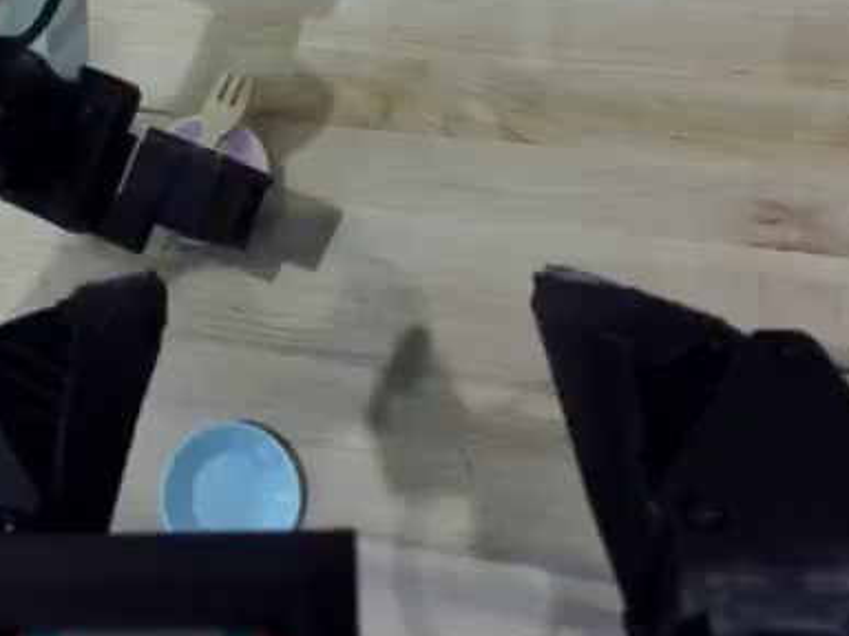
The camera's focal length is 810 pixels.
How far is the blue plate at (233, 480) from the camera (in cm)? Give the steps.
Real size ≈ 7.8 cm
Edges: (164, 475), (304, 475)
Size in the image = 304 − 164 = 140 px
Distance from the camera = focal length × real size / size in the image = 810 × 7.8 / 140 = 45.1 cm
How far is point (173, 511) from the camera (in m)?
0.442
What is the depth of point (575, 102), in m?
0.457
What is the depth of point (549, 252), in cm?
44.3
